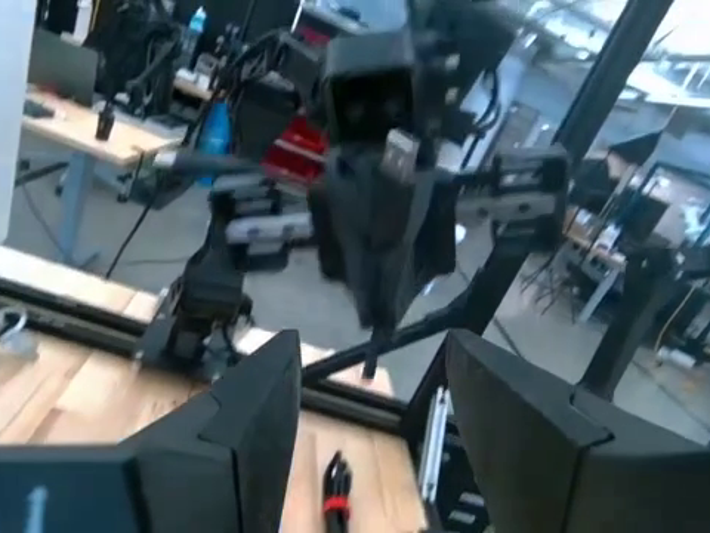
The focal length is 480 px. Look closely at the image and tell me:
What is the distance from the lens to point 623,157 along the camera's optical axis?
4841mm

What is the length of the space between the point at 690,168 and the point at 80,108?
5.228 meters

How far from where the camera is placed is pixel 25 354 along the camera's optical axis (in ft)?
1.848

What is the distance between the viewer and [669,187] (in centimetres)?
483.3

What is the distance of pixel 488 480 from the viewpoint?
0.086 m

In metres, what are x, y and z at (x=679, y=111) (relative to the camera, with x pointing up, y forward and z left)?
(1.463, 4.654, -3.070)

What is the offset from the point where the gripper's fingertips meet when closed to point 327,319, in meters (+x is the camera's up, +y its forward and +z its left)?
(-0.307, 2.861, 0.180)

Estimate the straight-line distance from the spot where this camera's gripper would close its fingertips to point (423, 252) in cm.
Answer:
14.4

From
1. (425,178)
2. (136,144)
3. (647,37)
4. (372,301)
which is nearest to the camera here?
(372,301)

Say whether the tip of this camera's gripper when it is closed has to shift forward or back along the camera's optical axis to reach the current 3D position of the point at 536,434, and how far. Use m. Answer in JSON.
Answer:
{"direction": "back", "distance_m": 0.040}

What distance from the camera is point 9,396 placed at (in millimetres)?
512

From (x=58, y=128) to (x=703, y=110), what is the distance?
17.490 ft

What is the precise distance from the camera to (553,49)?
4440mm

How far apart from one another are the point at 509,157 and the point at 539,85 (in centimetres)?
485.8

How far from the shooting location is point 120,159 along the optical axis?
1603mm

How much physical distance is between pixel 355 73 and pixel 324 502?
490 millimetres

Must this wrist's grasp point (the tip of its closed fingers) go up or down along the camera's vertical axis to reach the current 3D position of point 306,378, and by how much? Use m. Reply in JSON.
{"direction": "down", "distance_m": 0.142}

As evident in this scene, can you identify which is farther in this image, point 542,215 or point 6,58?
point 6,58

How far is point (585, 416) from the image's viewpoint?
2.66 inches

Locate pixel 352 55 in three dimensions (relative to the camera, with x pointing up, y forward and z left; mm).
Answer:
(106, 241, 1)

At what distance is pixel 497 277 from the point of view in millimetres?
650

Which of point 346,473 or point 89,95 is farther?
point 89,95

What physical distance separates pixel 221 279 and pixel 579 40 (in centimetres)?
480.3

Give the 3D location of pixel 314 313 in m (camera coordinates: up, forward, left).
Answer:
(-0.289, 2.958, 0.256)

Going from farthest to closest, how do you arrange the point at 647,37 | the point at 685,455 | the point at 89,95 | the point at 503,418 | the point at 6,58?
the point at 89,95 > the point at 647,37 > the point at 6,58 > the point at 503,418 > the point at 685,455

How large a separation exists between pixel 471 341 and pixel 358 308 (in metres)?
0.110

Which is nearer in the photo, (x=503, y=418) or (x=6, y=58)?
(x=503, y=418)
